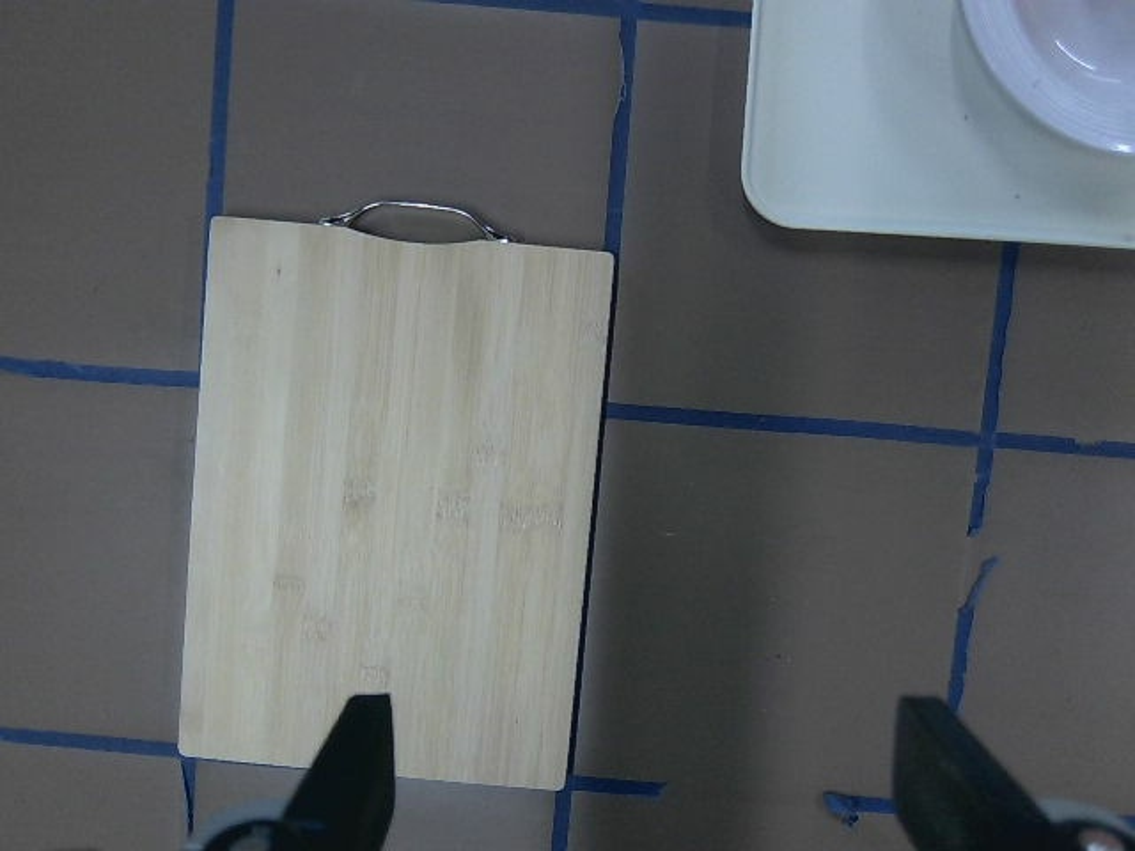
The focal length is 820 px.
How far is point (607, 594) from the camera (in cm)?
51.4
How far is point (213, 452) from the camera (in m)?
0.502
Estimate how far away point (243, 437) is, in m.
0.501
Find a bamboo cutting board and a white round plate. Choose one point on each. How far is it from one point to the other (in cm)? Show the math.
Bamboo cutting board: pixel (399, 403), depth ≈ 49.9 cm
White round plate: pixel (1061, 54), depth ≈ 48.5 cm
Offset across the image ≈ 44.5 cm
Depth offset = 49.9 - 48.5 = 1.4 cm
Straight-line distance = √(offset across the image² + depth offset²) = √(44.5² + 1.4²) = 44.5 cm
